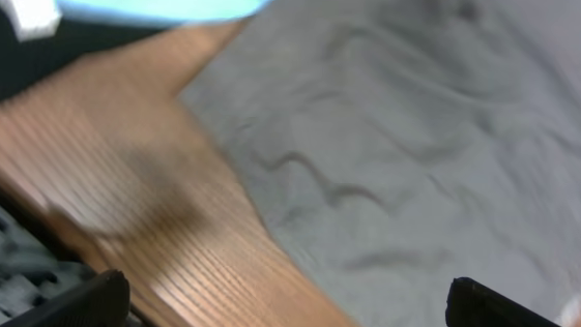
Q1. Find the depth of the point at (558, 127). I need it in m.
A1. It's roughly 0.361m from the lens.

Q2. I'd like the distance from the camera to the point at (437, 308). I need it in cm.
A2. 35.7cm or so.

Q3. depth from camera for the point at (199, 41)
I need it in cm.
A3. It's about 27.7cm away.

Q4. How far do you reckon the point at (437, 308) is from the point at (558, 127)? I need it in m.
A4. Around 0.236m, point to point.

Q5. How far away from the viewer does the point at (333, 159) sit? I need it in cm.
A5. Roughly 31.3cm from the viewpoint.

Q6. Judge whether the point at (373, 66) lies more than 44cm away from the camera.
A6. no

